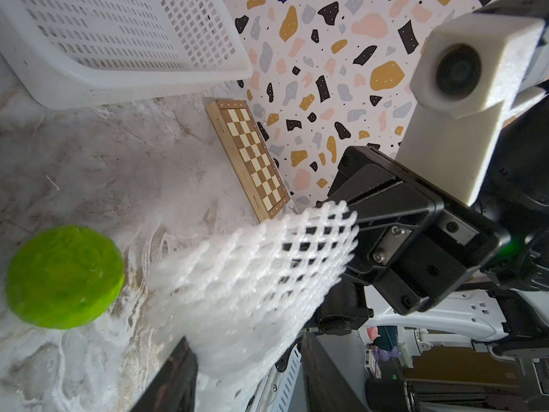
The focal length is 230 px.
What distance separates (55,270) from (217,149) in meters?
0.33

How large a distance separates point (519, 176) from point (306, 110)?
50.2 centimetres

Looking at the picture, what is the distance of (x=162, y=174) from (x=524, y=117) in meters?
0.35

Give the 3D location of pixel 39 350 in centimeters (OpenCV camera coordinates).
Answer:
(-18.4, 10.5, 15.9)

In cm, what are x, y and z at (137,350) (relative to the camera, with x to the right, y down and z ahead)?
(-13.9, 13.7, 21.7)

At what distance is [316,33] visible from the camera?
555 mm

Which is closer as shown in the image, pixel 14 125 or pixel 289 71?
pixel 14 125

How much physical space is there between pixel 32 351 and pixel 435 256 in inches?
11.41

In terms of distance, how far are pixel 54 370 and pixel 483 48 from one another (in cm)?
31.9

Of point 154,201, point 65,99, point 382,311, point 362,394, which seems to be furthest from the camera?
point 362,394

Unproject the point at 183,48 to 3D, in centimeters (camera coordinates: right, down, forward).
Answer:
(-16.6, -26.5, 41.1)

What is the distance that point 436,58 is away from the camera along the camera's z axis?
0.381 ft

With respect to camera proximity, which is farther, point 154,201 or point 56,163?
point 154,201

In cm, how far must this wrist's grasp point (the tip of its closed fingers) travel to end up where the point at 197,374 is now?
2.3

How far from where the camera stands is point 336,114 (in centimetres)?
60.2

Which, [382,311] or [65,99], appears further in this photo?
[382,311]

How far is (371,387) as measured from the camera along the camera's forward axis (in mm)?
659

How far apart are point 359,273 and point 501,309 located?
0.38 metres

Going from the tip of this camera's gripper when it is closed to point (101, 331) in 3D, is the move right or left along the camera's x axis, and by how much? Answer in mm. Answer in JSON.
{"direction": "left", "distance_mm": 152}

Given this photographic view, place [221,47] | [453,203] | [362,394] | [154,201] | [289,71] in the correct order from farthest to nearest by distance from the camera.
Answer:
[362,394] → [289,71] → [221,47] → [154,201] → [453,203]

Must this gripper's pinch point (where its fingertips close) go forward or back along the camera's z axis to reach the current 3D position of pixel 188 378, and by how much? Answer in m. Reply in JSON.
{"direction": "back", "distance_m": 0.021}

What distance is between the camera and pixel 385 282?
16.1 cm

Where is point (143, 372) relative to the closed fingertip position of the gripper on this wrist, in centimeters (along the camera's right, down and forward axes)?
(-12.2, 10.3, 12.2)

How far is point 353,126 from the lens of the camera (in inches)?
23.65

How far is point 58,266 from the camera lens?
0.456 feet

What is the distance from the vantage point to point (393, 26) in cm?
51.7

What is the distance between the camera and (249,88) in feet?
2.10
